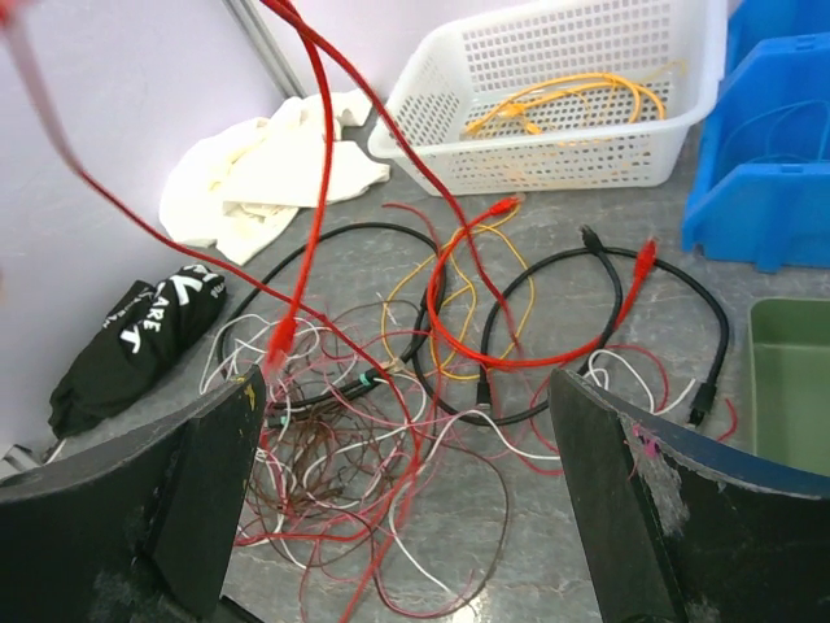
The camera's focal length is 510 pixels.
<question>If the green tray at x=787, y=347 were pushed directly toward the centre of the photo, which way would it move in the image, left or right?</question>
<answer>left</answer>
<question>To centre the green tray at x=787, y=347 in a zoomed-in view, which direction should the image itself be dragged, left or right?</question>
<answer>left</answer>
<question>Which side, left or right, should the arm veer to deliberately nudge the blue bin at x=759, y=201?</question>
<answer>right</answer>
